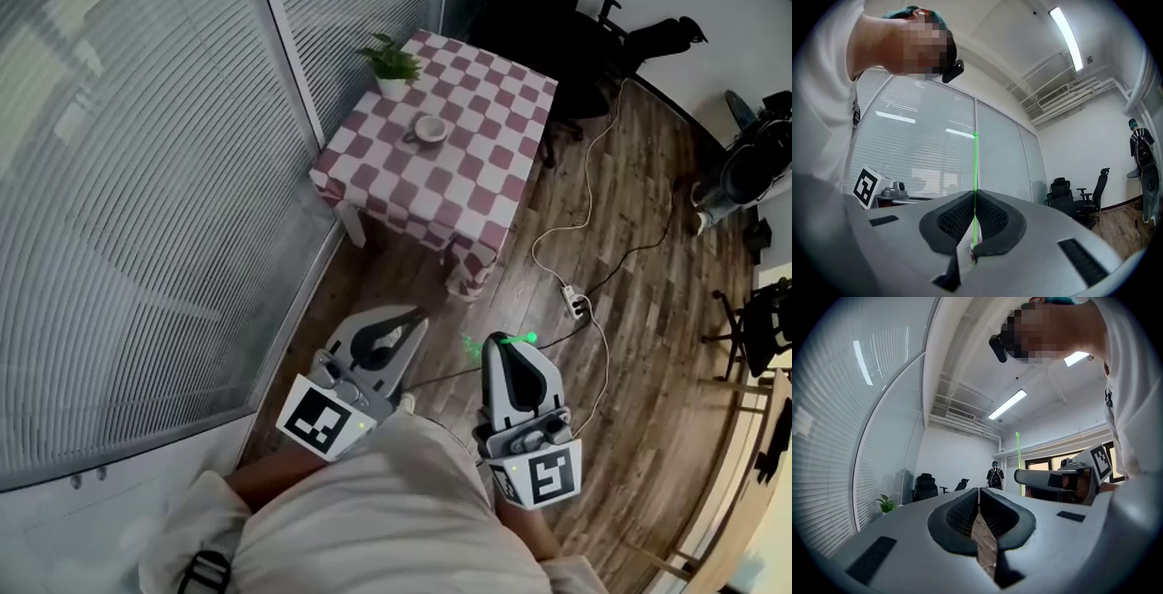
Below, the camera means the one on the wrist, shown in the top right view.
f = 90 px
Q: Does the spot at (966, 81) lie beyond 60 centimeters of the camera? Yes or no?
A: yes
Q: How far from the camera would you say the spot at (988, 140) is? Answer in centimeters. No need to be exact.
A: Its depth is about 105 centimeters.
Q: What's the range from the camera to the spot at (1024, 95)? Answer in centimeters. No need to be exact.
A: 219 centimeters from the camera.
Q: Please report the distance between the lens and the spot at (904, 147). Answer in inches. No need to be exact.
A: 22 inches from the camera.
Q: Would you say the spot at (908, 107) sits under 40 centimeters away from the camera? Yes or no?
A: no
